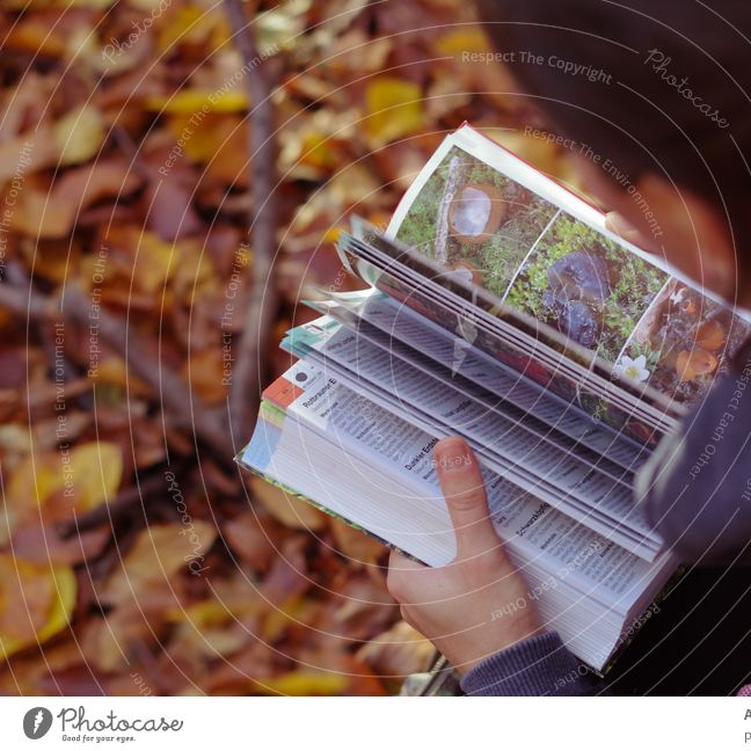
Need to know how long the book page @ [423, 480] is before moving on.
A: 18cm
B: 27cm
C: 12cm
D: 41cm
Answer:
A: 18cm
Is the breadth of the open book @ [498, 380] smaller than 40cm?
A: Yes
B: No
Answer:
A: Yes
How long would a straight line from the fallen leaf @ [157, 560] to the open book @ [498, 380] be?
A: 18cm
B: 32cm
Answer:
A: 18cm
